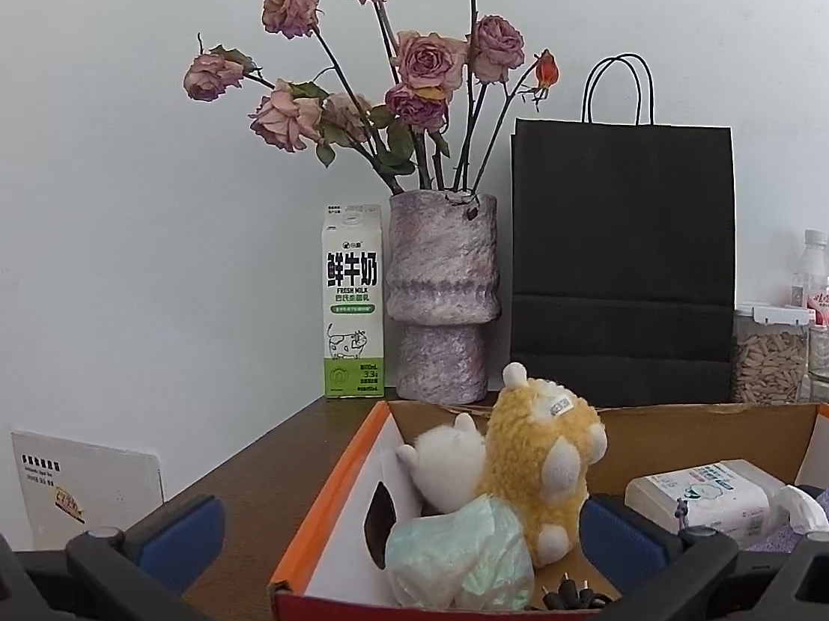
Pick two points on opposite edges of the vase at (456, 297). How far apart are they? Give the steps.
True size ≈ 12.7 cm
Opposite edges: (386, 297), (498, 297)
Size in pixels = 498 - 386 = 112 px
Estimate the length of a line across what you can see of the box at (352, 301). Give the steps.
True size ≈ 7.0 cm
Opposite edges: (324, 301), (382, 301)
Size in pixels = 382 - 324 = 58 px
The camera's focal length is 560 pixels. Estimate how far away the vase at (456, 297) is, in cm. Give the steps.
Distance from the camera = focal length × true size / size in pixels = 560 × 12.7 / 112 = 63.5 cm
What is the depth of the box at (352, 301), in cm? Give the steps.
Distance from the camera = focal length × true size / size in pixels = 560 × 7.0 / 58 = 67.6 cm
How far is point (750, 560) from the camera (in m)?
0.084
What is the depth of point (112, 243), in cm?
84.2
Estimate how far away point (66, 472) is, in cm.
95.3
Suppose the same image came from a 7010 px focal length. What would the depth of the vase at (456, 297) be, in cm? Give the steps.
Distance from the camera = focal length × true size / size in pixels = 7010 × 12.7 / 112 = 794.9 cm
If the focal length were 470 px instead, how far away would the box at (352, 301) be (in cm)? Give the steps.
Distance from the camera = focal length × true size / size in pixels = 470 × 7.0 / 58 = 56.7 cm
